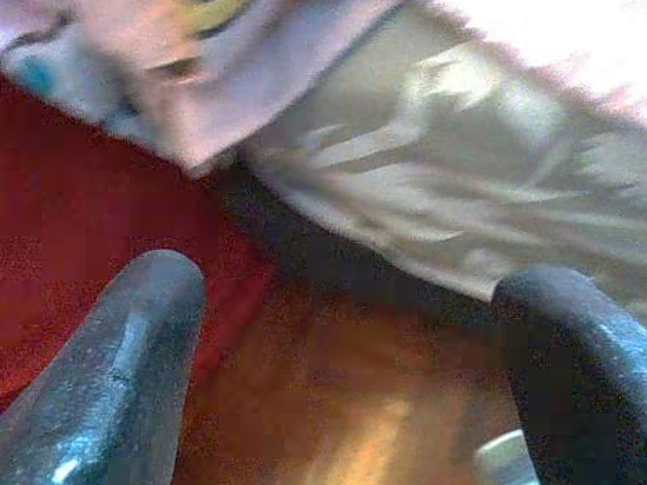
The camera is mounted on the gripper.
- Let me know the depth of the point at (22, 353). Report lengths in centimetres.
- 46.8 centimetres
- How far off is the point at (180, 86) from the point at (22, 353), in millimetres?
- 305 millimetres
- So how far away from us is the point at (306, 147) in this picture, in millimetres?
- 369 millimetres
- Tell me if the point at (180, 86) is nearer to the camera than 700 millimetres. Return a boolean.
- true
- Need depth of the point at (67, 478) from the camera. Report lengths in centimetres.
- 5.2 centimetres
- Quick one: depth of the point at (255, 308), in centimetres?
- 69.6 centimetres
